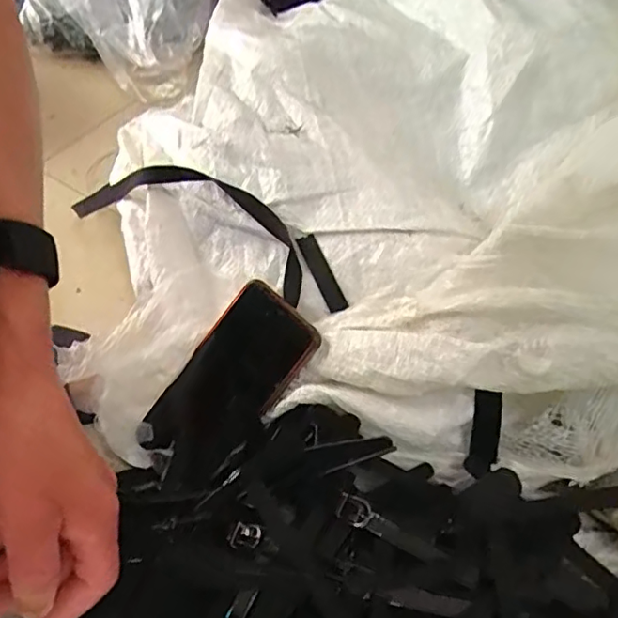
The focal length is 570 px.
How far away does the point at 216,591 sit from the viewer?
0.318 meters

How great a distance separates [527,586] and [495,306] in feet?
0.528

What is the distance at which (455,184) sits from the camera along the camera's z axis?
0.481 meters

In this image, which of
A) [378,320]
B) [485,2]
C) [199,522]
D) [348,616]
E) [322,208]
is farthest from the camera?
[485,2]

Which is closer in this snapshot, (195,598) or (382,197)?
(195,598)

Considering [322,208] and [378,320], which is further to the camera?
[322,208]

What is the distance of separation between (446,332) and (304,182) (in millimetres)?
171

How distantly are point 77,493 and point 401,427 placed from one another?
0.205 metres

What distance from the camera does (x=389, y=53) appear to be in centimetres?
52.2

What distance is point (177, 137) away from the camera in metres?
0.497

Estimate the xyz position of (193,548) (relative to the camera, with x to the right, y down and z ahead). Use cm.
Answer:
(-7.0, 14.4, 33.5)

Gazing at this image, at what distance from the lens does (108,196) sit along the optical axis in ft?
1.701

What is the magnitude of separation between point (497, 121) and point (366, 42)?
0.477ft

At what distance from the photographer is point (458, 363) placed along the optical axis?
0.346 meters

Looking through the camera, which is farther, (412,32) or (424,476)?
(412,32)

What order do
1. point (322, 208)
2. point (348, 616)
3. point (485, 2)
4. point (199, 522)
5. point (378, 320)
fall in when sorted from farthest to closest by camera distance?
point (485, 2), point (322, 208), point (378, 320), point (199, 522), point (348, 616)

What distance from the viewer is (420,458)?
0.381m

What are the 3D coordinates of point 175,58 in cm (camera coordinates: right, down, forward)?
(-17.6, -32.9, 76.1)

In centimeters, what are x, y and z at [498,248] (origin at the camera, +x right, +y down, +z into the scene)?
(10.9, -3.4, 33.1)

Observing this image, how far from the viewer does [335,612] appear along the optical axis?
0.305 meters

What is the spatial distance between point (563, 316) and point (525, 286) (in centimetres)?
2.6

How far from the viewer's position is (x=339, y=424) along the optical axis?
1.230 feet

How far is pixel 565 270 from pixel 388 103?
256 mm
